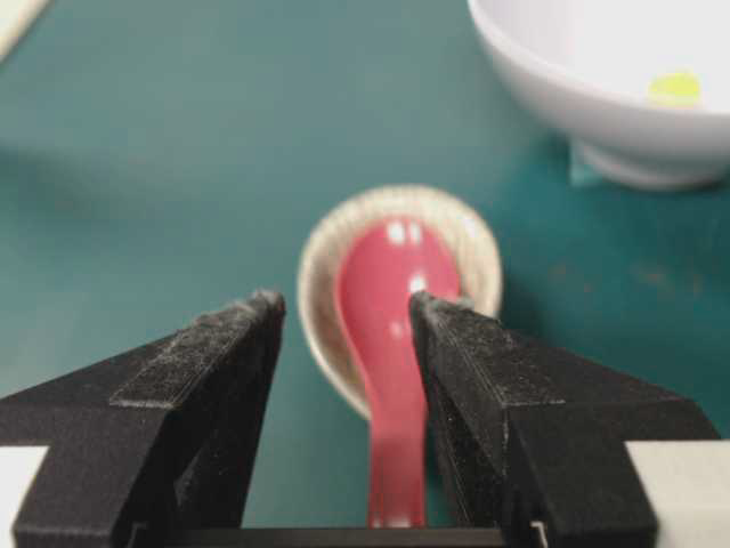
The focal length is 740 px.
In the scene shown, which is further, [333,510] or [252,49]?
[252,49]

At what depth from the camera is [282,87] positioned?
1.155ft

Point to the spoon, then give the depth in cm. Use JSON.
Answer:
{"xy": [392, 284], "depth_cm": 23.6}

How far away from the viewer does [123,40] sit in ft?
1.320

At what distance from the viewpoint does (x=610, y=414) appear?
0.292ft

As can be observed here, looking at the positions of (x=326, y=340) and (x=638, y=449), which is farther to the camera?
(x=326, y=340)

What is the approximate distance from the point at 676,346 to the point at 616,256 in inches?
1.61

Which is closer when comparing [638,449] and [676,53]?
[638,449]

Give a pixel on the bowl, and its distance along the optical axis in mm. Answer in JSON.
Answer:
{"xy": [548, 81], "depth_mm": 217}

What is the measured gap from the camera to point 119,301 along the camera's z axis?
0.894 ft

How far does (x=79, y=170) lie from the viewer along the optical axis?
0.329 meters

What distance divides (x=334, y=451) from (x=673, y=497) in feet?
0.505

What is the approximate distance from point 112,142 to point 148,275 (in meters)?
0.093

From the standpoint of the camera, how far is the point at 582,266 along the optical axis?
257 millimetres

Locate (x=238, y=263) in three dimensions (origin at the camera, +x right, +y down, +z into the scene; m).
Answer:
(-0.046, -0.008, 0.278)

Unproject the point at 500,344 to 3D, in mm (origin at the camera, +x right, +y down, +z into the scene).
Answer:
(23, 10, 120)

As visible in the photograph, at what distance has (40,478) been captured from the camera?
7.9cm

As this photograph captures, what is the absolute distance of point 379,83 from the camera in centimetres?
34.4

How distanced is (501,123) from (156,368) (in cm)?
23.7
